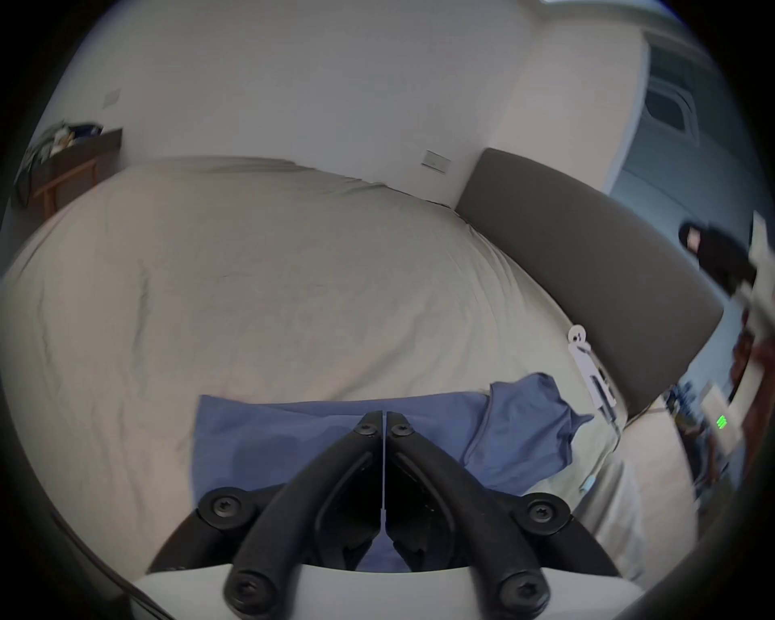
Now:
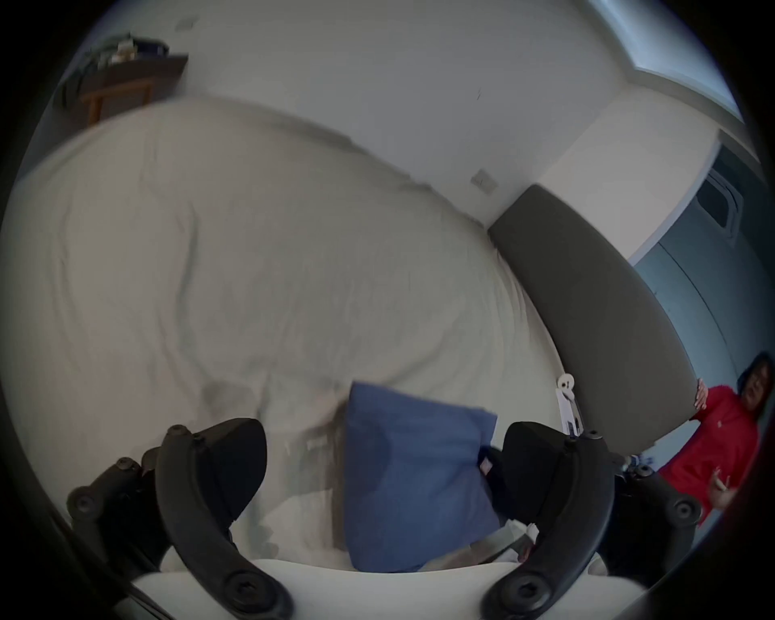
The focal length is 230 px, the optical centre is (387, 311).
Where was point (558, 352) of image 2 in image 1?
[560, 306]
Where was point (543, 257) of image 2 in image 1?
[515, 217]
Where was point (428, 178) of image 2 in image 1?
[380, 177]
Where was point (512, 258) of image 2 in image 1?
[486, 228]
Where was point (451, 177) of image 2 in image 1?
[402, 169]
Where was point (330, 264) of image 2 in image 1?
[276, 281]
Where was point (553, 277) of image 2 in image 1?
[531, 234]
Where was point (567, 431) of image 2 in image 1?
[592, 384]
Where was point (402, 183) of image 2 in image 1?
[353, 188]
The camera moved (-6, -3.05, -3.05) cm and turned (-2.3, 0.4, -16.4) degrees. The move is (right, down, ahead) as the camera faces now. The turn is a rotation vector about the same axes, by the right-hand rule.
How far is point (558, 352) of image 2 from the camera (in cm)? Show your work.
In image 1: (560, 306)
Lens distortion: too large to triangulate
Depth ≈ 79.1 cm
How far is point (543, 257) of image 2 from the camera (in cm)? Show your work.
In image 1: (515, 217)
Lens distortion: too large to triangulate
Depth ≈ 98.0 cm
